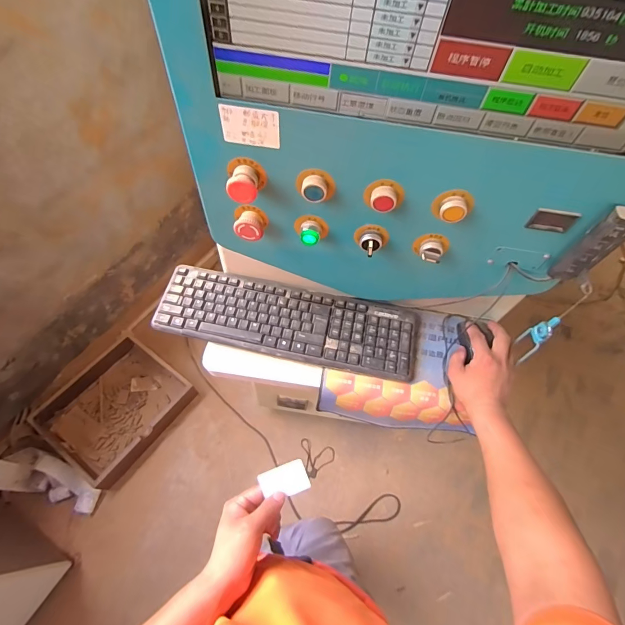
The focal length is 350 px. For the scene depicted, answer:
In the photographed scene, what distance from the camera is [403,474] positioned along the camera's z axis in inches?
56.23

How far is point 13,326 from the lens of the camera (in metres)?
1.313

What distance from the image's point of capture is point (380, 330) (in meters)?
0.603

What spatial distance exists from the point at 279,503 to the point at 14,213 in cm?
127.9

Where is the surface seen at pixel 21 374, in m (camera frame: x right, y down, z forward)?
(-1.168, 0.249, 1.422)

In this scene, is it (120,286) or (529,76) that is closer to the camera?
(529,76)

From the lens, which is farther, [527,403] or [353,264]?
[527,403]

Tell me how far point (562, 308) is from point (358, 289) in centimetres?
170.8

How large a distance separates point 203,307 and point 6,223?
99.5 cm

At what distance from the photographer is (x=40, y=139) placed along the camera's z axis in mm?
1094

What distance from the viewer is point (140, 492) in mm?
1390

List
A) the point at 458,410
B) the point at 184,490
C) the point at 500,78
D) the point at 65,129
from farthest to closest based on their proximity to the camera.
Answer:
the point at 184,490, the point at 65,129, the point at 458,410, the point at 500,78

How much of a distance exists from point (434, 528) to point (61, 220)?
1783 mm

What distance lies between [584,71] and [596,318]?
6.078 feet

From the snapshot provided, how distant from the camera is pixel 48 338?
145.2 cm

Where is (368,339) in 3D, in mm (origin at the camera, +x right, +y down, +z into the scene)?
(94, 45, 595)

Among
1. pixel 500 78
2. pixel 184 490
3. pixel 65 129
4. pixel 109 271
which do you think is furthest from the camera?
pixel 109 271

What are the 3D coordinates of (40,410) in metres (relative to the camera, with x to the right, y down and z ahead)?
(-1.128, 0.407, 1.469)

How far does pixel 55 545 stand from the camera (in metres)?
1.290

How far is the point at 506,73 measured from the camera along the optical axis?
29.7 centimetres

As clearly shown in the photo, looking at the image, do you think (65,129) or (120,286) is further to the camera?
(120,286)

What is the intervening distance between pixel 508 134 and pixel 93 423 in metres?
1.738

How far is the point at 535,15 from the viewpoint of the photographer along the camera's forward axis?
0.263 m
